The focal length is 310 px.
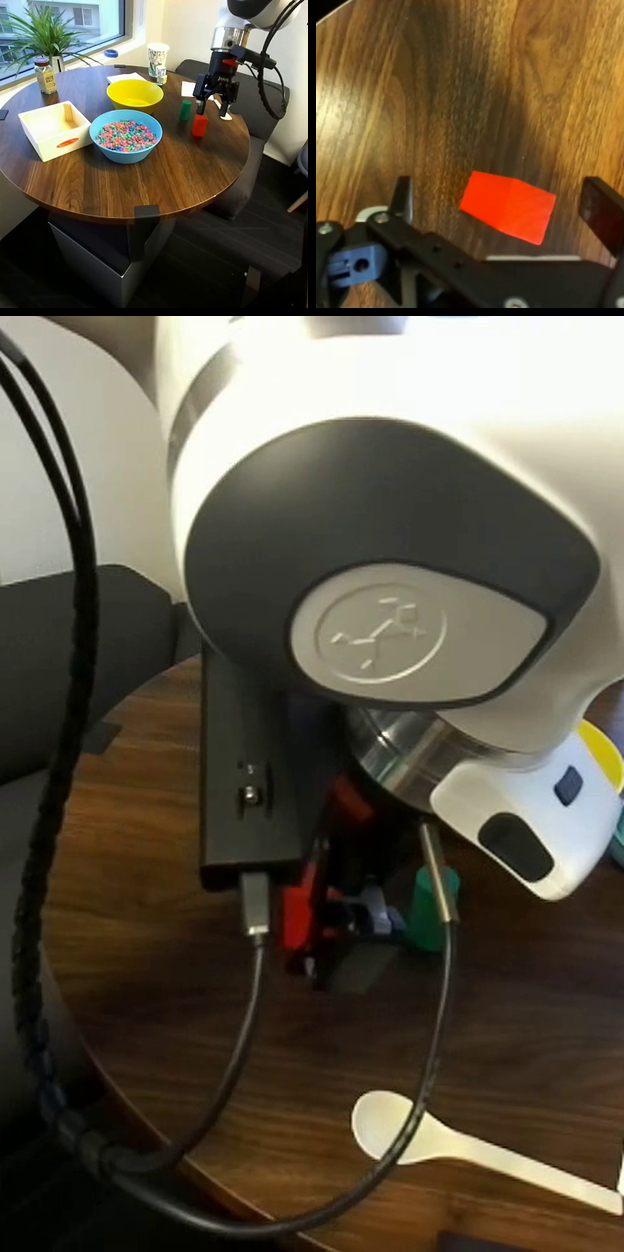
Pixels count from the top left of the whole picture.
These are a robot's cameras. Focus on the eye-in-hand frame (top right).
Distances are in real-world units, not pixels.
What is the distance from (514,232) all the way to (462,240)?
0.064m

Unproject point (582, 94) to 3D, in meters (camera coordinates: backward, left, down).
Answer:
(-0.263, -0.089, -0.048)

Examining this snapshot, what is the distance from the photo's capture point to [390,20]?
0.667ft

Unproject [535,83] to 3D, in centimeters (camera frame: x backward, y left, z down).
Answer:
(-24.7, -5.0, -5.3)

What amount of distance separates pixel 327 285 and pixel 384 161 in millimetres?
126

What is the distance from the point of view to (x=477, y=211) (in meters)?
0.197

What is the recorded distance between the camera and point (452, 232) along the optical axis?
0.224 m

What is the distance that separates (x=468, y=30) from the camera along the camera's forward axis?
8.84 inches

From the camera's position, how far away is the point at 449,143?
22.1cm

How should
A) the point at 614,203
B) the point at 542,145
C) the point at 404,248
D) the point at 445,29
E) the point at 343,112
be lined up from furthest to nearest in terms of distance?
the point at 542,145 > the point at 445,29 > the point at 343,112 > the point at 614,203 > the point at 404,248

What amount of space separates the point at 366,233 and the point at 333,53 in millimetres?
132

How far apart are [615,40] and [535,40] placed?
7.7 cm

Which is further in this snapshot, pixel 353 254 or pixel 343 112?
pixel 343 112

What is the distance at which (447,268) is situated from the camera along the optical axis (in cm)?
8.3

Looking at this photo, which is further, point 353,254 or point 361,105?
point 361,105

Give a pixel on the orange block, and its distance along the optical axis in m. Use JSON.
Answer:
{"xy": [508, 208], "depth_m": 0.172}

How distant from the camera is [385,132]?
0.204m

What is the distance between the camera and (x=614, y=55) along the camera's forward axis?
0.901 feet
